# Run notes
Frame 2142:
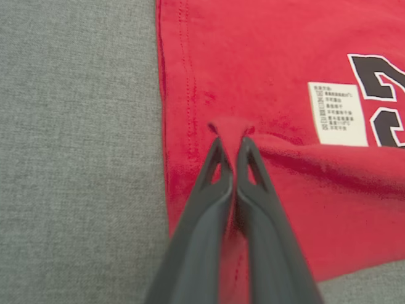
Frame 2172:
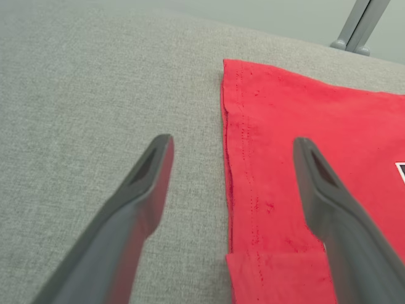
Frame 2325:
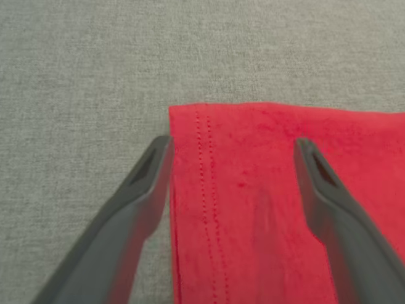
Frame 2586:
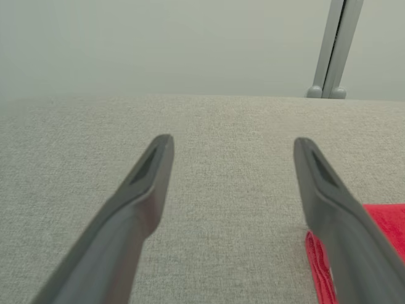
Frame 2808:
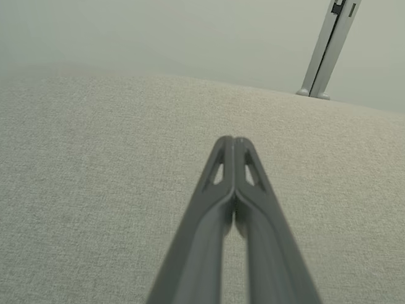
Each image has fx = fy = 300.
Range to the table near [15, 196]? Approximately 10.7 inches
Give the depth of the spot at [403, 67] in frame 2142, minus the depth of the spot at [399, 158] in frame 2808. -6.3 inches
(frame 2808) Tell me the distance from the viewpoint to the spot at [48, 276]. Approximately 8.9 inches
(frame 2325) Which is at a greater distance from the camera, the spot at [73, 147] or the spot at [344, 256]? The spot at [73, 147]
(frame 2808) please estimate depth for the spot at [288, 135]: Approximately 15.6 inches
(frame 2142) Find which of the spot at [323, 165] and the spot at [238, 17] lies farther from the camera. The spot at [238, 17]
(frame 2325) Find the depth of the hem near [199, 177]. Approximately 5.5 inches
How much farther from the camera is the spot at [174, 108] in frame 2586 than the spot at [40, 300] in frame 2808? 7.4 inches
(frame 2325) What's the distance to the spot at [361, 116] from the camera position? Approximately 6.3 inches
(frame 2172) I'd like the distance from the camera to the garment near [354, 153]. Approximately 9.4 inches
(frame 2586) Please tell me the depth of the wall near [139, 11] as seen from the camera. Approximately 27.3 inches
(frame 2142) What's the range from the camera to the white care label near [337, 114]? Approximately 7.6 inches
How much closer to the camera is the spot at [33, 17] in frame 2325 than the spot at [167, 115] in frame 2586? 8.1 inches
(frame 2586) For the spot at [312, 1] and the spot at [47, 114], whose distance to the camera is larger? The spot at [312, 1]
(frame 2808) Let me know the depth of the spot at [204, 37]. Approximately 32.1 inches
